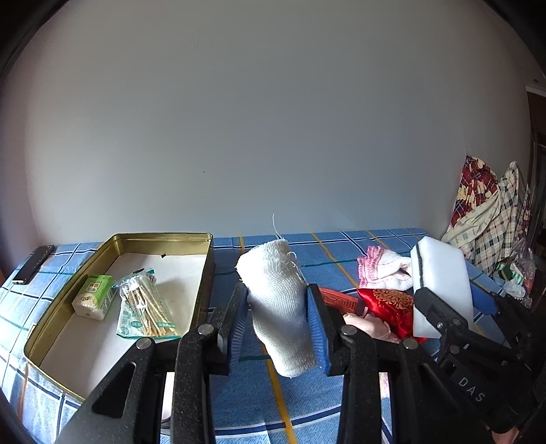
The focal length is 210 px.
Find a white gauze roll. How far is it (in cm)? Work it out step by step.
Location: (272, 278)
Edges: (252, 318), (305, 302)
Apparent size = √((305 − 252)² + (318 − 302)²) = 55 px
Real size ≈ 3.0 cm
Distance from the camera = focal length × real size / apparent size = 210 × 3.0 / 55 = 11.5 cm
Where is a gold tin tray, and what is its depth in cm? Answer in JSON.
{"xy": [169, 244], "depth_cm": 32.7}
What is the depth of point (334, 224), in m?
0.480
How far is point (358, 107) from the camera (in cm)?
37.0
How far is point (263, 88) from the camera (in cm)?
31.9
